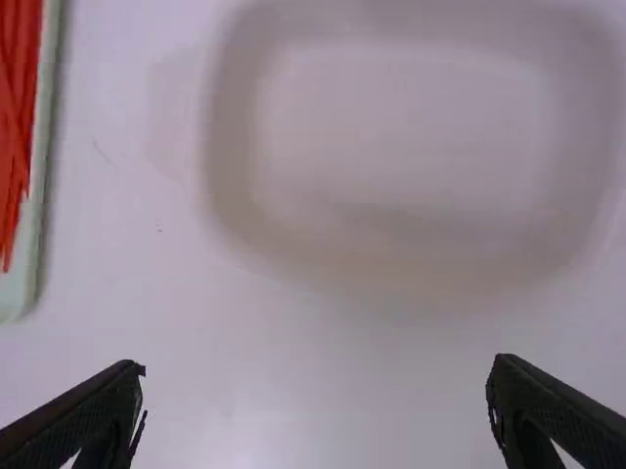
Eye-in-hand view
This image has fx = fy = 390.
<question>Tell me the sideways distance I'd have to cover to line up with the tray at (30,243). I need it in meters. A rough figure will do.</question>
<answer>0.19 m to the left</answer>
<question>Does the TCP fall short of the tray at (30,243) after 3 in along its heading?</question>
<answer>yep</answer>
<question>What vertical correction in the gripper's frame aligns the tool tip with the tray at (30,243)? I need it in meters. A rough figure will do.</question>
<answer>0.04 m down</answer>
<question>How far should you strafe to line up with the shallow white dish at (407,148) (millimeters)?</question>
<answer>49 mm to the right</answer>
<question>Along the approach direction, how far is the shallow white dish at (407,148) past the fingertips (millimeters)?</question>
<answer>~137 mm</answer>
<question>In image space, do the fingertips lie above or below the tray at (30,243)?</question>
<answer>below</answer>
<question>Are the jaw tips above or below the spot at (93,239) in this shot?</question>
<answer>below</answer>
